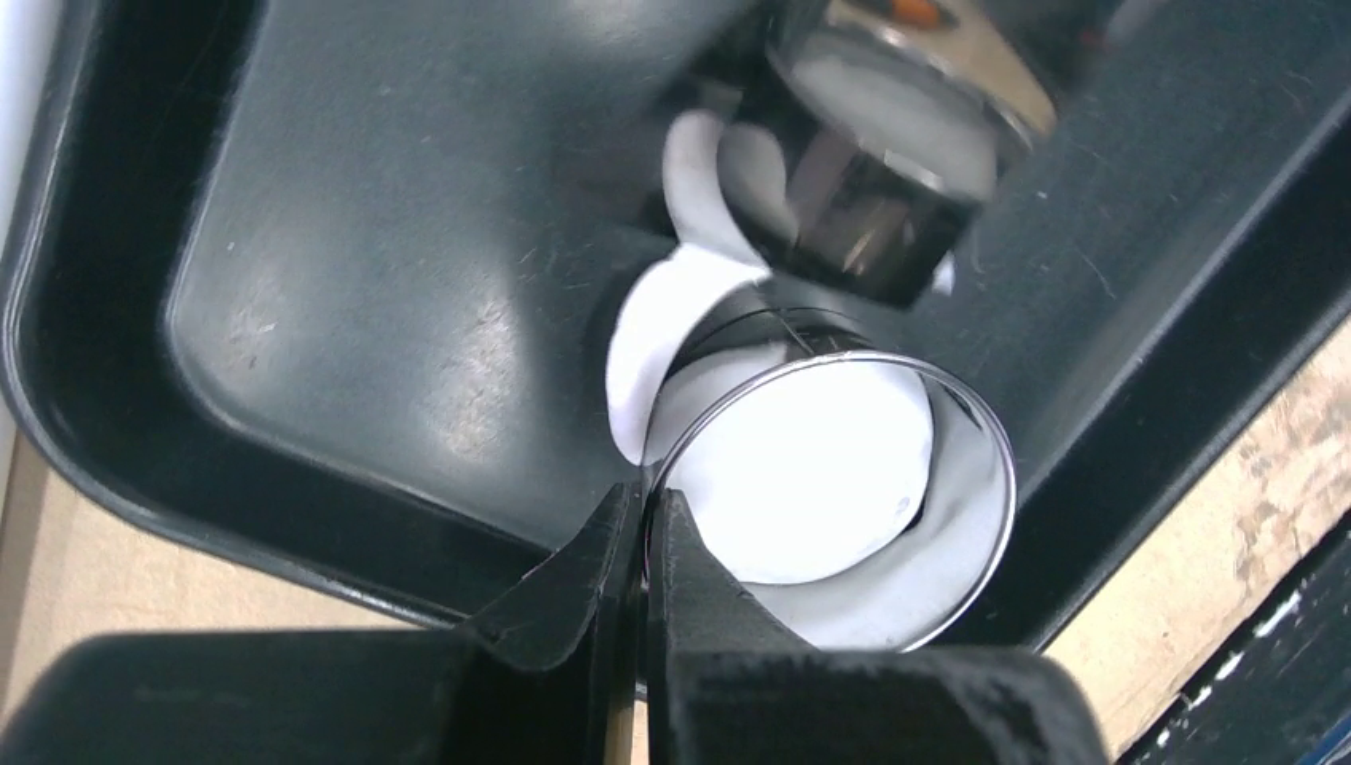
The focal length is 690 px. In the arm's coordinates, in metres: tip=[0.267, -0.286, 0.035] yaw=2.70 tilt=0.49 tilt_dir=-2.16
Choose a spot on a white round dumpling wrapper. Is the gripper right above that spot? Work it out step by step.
White round dumpling wrapper: pixel (800, 474)
Going straight down, the gripper lands at: (647, 471)
Offset right in the picture ≈ 0.034 m
Offset up in the picture ≈ 0.004 m
Picture right, in the arm's axes = (cos(yaw), sin(yaw)) = (cos(2.70), sin(2.70)) = (-0.904, 0.427)
Picture up, in the arm's axes = (-sin(yaw), cos(yaw)) = (-0.427, -0.904)
Move = offset right · picture right + offset up · picture up = 0.034 · (-0.904, 0.427) + 0.004 · (-0.427, -0.904) = (-0.032, 0.011) m
Goal = tip + move = (0.267, -0.286) + (-0.032, 0.011) = (0.235, -0.275) m
Distance to move = √((-0.032)² + 0.011²) = 0.034 m
Lined up (within 0.02 m)? 0.034 ≥ 0.02, so no
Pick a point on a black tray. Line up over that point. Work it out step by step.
Black tray: pixel (321, 263)
Going straight down, the gripper lands at: (647, 471)
Offset right in the picture ≈ -0.068 m
Offset up in the picture ≈ 0.048 m
Picture right, in the arm's axes = (cos(yaw), sin(yaw)) = (cos(2.70), sin(2.70)) = (-0.904, 0.427)
Picture up, in the arm's axes = (-sin(yaw), cos(yaw)) = (-0.427, -0.904)
Move = offset right · picture right + offset up · picture up = -0.068 · (-0.904, 0.427) + 0.048 · (-0.427, -0.904) = (0.041, -0.072) m
Goal = tip + move = (0.267, -0.286) + (0.041, -0.072) = (0.308, -0.358) m
Distance to move = √(0.041² + (-0.072)²) = 0.083 m
Lined up to begin with (within 0.02 m)? 0.083 ≥ 0.02, so no
